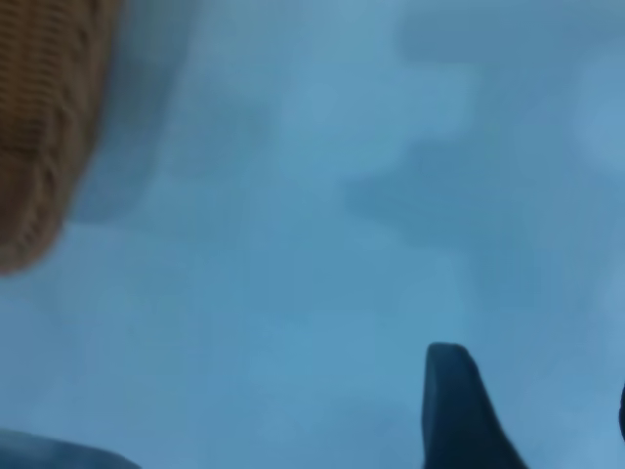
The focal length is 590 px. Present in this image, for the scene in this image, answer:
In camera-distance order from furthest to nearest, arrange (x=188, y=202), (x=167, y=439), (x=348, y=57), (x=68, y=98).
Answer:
(x=167, y=439)
(x=188, y=202)
(x=348, y=57)
(x=68, y=98)

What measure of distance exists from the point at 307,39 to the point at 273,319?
6.23 inches

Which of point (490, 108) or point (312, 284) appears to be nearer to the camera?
point (490, 108)

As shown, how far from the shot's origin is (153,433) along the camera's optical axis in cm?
37.9

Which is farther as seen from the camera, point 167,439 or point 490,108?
point 167,439

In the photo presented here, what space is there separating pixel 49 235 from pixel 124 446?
18.7 cm

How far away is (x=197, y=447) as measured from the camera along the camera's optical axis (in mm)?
379

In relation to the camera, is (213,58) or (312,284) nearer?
(213,58)

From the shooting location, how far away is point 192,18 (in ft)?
1.01

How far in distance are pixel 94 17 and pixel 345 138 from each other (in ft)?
0.46

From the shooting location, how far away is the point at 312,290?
13.55 inches

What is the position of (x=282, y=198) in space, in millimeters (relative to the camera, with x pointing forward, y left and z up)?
(330, 14, 23)

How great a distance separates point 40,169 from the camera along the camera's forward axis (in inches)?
9.50

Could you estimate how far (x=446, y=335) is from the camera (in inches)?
13.61

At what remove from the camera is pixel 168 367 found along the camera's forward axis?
0.37m

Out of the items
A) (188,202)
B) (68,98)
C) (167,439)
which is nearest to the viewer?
(68,98)

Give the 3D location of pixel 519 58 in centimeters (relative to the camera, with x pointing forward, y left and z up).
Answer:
(29.9, -10.6, 9.0)

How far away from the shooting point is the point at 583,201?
0.32 m

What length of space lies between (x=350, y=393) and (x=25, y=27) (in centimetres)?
26.7

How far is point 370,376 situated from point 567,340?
114mm

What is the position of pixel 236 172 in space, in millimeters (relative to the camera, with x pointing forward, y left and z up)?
(328, 39, 37)

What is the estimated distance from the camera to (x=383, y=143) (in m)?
0.32

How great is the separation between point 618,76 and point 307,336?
21.5cm
